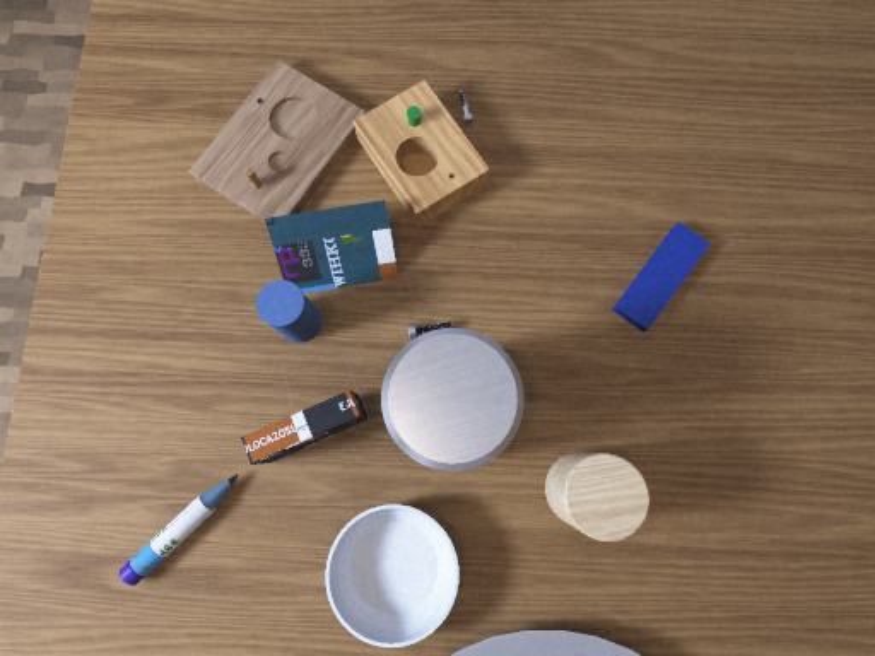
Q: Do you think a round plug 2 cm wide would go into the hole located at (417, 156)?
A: yes
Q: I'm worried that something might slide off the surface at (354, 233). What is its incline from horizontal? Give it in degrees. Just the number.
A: 46
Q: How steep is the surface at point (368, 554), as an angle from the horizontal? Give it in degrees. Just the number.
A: 0
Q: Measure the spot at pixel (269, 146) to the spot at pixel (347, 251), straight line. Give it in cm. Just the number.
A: 11
